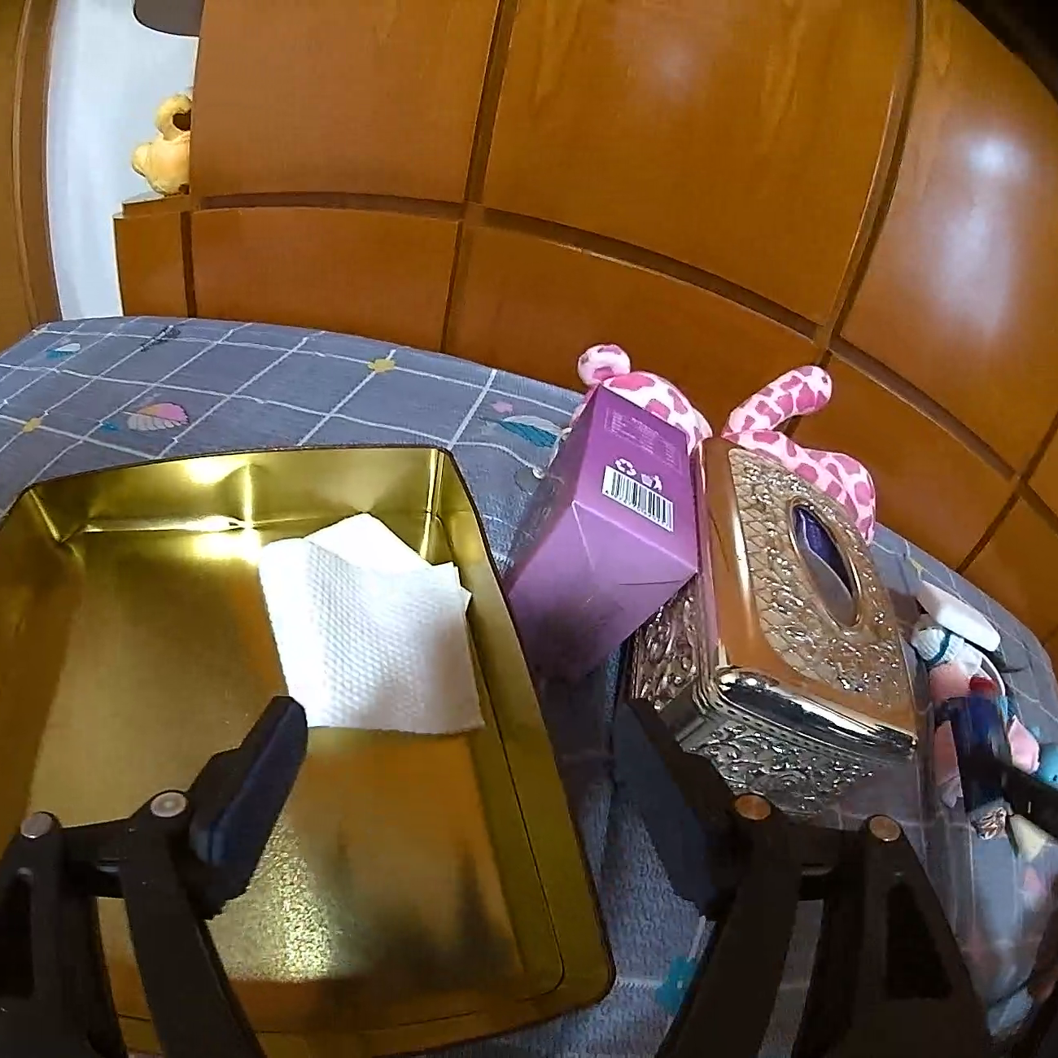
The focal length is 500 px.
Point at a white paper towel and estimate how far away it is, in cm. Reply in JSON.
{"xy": [370, 640], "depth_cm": 22.9}
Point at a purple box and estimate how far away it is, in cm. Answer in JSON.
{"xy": [605, 545], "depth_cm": 18.5}
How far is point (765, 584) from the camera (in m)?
0.160
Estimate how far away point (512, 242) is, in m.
0.415
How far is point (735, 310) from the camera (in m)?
0.387
